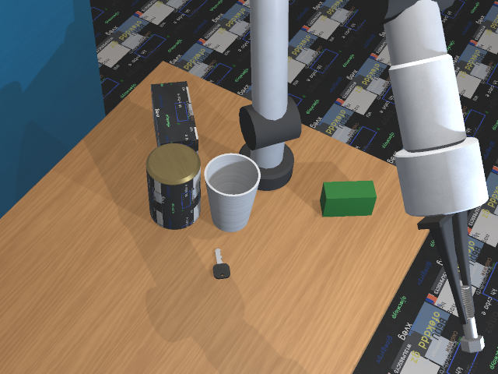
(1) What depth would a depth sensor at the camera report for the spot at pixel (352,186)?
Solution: 1089mm.
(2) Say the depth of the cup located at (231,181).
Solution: 1079mm.
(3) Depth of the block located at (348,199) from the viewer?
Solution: 1076mm.
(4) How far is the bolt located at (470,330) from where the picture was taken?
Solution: 696mm.
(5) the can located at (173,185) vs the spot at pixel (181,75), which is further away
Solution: The spot at pixel (181,75).
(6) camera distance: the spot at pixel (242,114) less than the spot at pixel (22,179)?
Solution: Yes.
